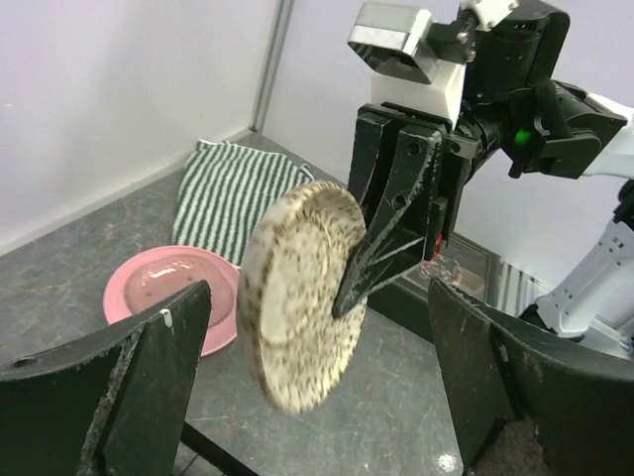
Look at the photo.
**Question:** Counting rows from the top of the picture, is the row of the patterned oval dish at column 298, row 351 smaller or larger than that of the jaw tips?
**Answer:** larger

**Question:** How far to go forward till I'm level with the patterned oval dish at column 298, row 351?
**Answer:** 0.007 m

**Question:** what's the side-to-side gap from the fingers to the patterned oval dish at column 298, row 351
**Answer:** 0.011 m to the left

